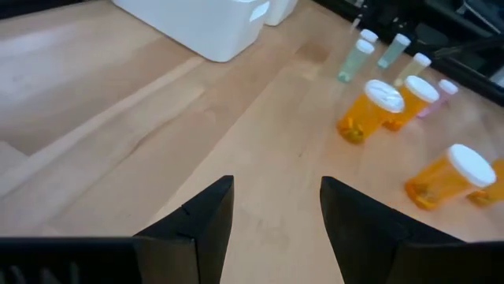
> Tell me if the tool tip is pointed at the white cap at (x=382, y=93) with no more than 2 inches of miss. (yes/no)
no
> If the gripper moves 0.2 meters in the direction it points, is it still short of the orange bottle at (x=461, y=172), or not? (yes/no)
no
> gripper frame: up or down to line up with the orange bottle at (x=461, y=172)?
down
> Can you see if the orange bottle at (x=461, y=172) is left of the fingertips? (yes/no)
no
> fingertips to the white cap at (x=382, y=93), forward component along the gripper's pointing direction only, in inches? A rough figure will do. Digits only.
7
